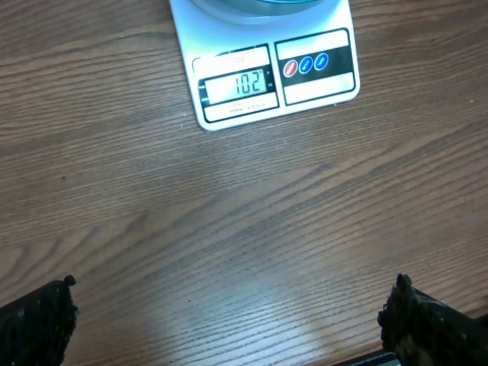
For the fingers to line up with the scale display near [245, 84], the hand should shift 0.9 centimetres right.
In the wrist view, the vertical jog that puts the tool tip in line with the scale display near [245, 84] is 2.2 centimetres up.
